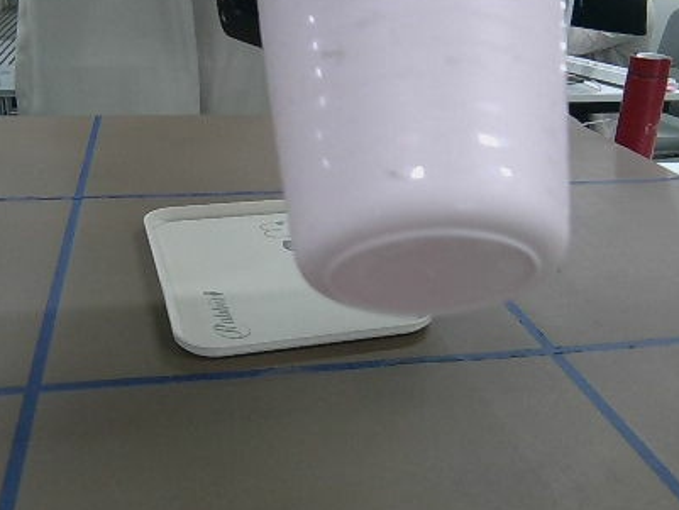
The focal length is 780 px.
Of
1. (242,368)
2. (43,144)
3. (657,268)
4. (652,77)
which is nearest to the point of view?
(242,368)

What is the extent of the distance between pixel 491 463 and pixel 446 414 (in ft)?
0.187

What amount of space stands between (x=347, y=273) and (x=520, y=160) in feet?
0.182

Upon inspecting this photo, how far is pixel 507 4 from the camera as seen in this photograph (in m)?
0.209

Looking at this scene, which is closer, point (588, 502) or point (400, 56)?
point (400, 56)

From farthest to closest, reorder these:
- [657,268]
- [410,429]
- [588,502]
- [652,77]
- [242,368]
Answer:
1. [652,77]
2. [657,268]
3. [242,368]
4. [410,429]
5. [588,502]

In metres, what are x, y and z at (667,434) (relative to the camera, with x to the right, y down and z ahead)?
(0.223, 0.122, 0.539)

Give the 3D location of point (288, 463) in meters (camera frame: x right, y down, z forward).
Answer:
(-0.032, 0.130, 0.491)

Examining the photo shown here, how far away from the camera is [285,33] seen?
0.225 metres

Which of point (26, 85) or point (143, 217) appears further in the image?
point (26, 85)

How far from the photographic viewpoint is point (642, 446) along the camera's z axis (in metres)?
0.526

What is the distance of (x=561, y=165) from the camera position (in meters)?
0.214

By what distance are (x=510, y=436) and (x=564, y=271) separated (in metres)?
0.294

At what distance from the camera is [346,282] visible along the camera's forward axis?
22.4 centimetres

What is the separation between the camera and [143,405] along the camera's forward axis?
539mm

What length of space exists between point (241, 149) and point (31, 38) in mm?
852

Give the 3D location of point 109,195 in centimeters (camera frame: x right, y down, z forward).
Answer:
(-27.3, -7.0, 92.2)

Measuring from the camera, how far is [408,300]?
0.789ft

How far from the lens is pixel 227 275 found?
730 mm

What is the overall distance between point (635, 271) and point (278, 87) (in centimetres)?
64.5

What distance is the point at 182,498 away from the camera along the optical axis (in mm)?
457

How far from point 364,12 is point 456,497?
342mm
